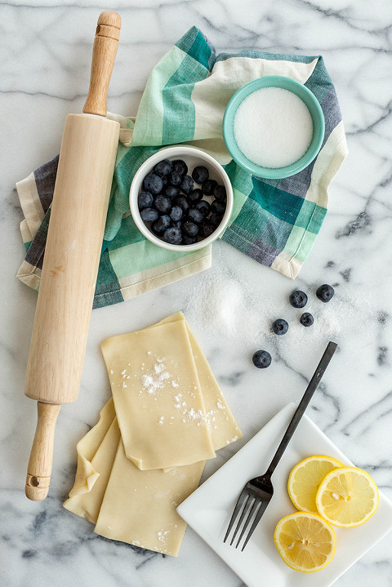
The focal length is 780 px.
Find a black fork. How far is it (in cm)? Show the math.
Location: (262, 482)
Edges: (231, 543), (334, 344)
Size in the image = sqrt((334 - 231)^2 + (543 - 344)^2) = 224 px
Physical size: about 20.3 cm
Distance = focal length * physical size / size in the image = 780 * 20.3 / 224 = 70.7 cm
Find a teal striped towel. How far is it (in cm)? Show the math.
Location: (200, 125)
Edges: (19, 274), (335, 95)
Size in the image = sqrt((335 - 19)^2 + (274 - 95)^2) = 363 px
Physical size: about 33.0 cm
Distance = focal length * physical size / size in the image = 780 * 33.0 / 363 = 70.9 cm
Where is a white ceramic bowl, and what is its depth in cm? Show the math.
Location: (191, 163)
Edges: (150, 241), (205, 153)
Size in the image = sqrt((205 - 150)^2 + (241 - 153)^2) = 104 px
Physical size: about 9.0 cm
Distance = focal length * physical size / size in the image = 780 * 9.0 / 104 = 67.5 cm
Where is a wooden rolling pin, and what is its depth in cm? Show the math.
Location: (73, 255)
Edges: (33, 496), (106, 11)
Size in the image = sqrt((106 - 33)^2 + (496 - 11)^2) = 490 px
Physical size: about 41.9 cm
Distance = focal length * physical size / size in the image = 780 * 41.9 / 490 = 66.7 cm
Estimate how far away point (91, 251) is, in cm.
67.0
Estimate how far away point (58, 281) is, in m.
0.67
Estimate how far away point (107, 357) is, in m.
0.72
